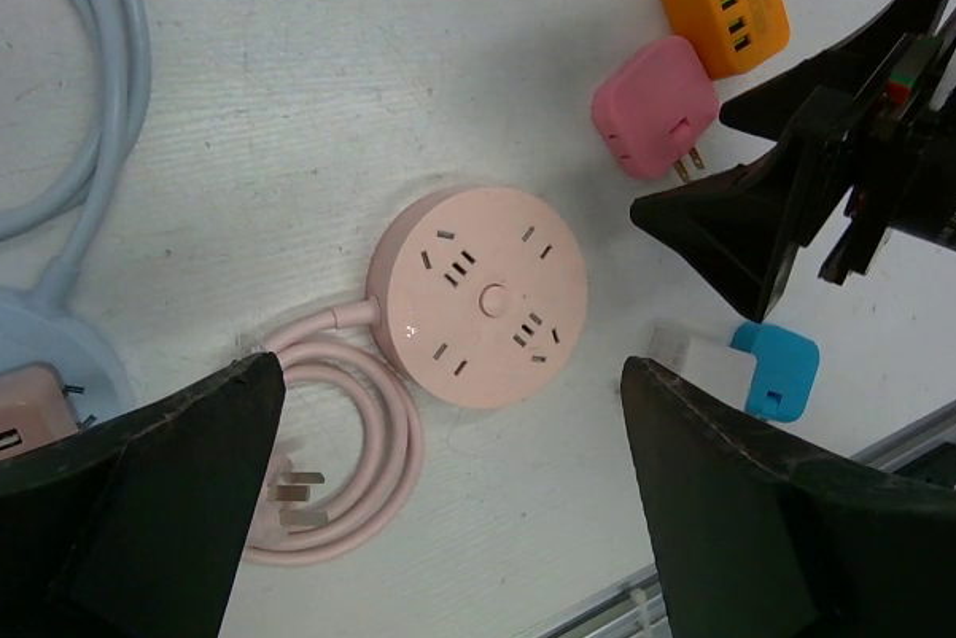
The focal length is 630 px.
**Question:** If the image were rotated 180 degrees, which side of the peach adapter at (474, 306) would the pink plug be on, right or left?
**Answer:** Left

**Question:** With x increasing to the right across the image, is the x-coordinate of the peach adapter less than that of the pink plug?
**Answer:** Yes

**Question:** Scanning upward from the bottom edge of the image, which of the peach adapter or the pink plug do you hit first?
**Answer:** The peach adapter

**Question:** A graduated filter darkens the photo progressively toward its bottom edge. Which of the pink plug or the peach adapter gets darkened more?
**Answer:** The peach adapter

